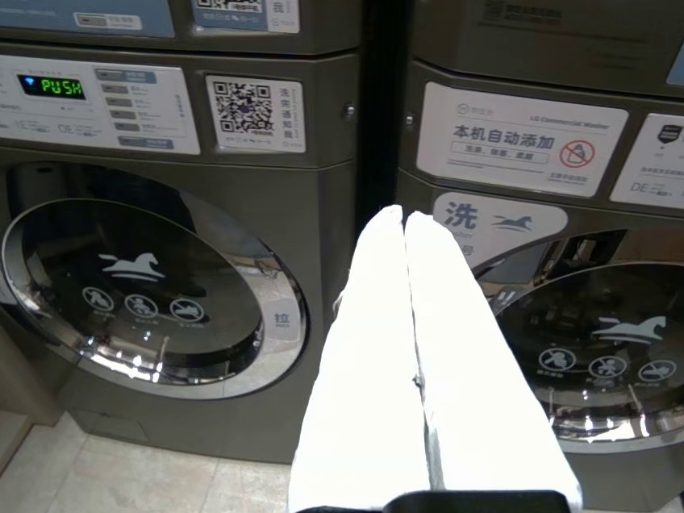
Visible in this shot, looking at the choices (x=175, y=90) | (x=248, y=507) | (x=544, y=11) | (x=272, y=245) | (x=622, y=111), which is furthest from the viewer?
(x=248, y=507)

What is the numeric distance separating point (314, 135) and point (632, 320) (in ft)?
1.62

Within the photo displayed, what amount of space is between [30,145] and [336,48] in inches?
15.04

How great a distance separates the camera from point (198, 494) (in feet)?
3.87

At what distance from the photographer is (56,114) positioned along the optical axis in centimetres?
58.9

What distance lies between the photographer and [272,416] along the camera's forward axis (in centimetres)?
104.8

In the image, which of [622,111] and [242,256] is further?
[242,256]

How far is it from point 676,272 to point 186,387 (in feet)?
2.63

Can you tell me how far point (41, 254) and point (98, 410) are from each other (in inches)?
18.74

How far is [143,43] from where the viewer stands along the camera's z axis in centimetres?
51.6

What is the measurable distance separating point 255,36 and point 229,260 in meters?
0.33

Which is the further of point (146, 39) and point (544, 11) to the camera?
point (146, 39)

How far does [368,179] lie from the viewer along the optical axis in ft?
2.23

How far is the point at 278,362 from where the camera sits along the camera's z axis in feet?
2.96

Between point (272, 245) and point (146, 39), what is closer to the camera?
point (146, 39)

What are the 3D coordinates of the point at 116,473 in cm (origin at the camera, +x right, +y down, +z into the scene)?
(-51.4, 49.4, 121.1)

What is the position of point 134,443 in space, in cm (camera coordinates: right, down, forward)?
(-48.5, 43.7, 124.4)

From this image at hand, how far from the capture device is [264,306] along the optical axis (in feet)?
2.63

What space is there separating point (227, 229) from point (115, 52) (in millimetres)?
248

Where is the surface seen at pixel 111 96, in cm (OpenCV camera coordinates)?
(-24.1, -16.8, 56.2)

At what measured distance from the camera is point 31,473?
121.3cm

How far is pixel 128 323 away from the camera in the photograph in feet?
2.93

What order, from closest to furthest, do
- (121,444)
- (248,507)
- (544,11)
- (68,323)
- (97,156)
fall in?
(544,11)
(97,156)
(68,323)
(248,507)
(121,444)
